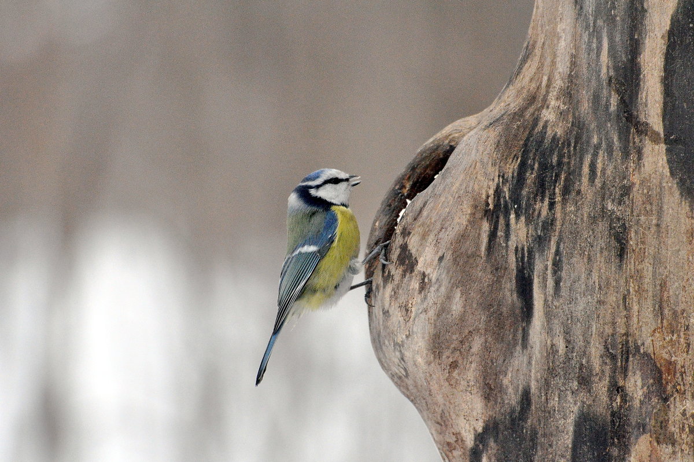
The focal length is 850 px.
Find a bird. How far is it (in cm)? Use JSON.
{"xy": [316, 249], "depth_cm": 39.4}
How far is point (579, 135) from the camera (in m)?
0.292
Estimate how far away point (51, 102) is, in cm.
49.2
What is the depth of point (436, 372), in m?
0.306
